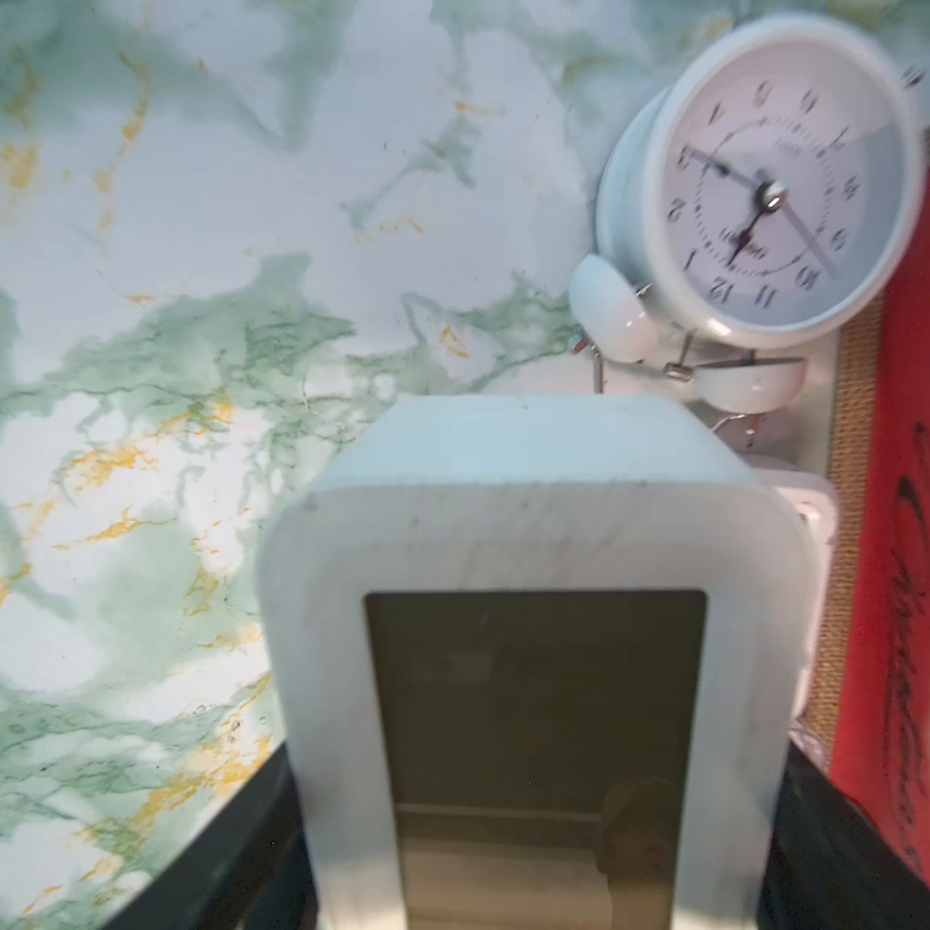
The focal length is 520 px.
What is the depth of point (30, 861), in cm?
20.5
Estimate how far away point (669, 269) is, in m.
0.13
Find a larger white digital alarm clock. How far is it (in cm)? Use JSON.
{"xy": [542, 579], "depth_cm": 6.3}
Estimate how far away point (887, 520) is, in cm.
18.7
